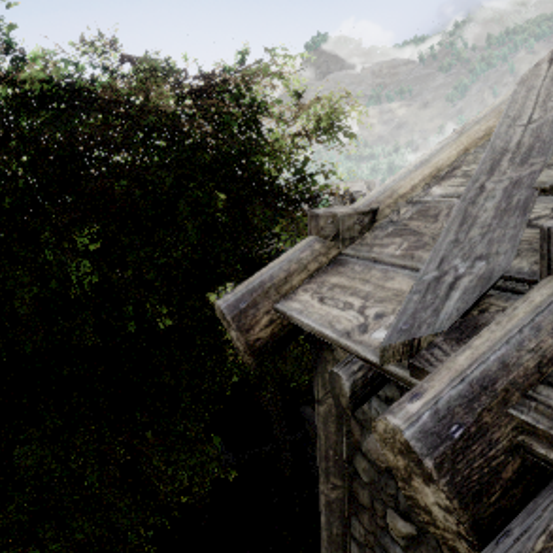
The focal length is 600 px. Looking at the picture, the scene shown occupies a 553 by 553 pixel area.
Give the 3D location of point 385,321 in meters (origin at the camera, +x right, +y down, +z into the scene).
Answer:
(0.54, 0.22, 2.89)

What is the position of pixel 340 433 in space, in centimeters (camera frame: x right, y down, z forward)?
(50, 117, 456)

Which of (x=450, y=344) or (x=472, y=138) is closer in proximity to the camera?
(x=450, y=344)

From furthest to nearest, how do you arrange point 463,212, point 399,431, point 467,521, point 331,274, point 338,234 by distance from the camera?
point 338,234 > point 331,274 > point 463,212 > point 399,431 > point 467,521

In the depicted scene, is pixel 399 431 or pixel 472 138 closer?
pixel 399 431

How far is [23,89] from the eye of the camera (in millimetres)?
5449

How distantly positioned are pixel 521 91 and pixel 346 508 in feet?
11.1

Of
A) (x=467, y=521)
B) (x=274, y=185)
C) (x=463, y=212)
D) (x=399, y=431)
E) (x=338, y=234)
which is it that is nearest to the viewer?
(x=467, y=521)

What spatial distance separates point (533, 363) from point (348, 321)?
54.8 inches

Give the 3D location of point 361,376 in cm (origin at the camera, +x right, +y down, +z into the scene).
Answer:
(41, 46, 278)

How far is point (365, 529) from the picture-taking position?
447 centimetres

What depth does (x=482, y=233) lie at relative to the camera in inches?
112

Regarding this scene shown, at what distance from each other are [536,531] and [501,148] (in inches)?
104

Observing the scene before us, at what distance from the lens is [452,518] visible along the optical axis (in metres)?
1.77

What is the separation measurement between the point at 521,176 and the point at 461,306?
113cm

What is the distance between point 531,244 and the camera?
8.45 feet

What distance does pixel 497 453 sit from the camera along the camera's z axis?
1.73m

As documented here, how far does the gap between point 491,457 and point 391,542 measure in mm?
2684

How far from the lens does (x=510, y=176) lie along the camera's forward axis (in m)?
3.20

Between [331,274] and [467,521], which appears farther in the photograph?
[331,274]

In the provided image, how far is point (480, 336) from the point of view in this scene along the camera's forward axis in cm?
200

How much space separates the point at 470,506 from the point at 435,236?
196 centimetres

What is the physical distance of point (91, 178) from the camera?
7.06 m
